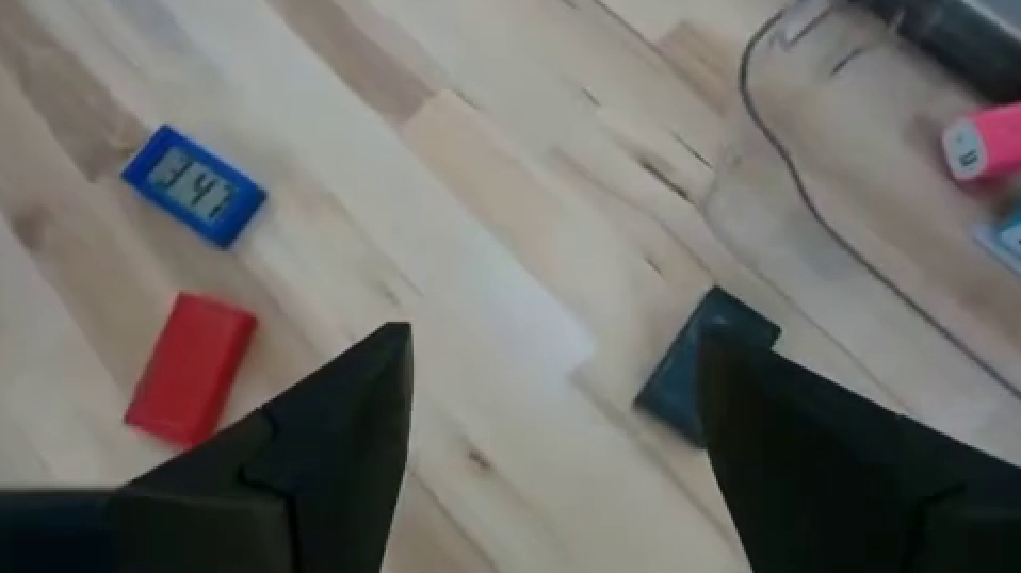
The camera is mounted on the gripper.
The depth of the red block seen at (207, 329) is 31 centimetres.
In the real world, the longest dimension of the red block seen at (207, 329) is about 6 centimetres.
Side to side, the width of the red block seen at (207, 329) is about 4 centimetres.
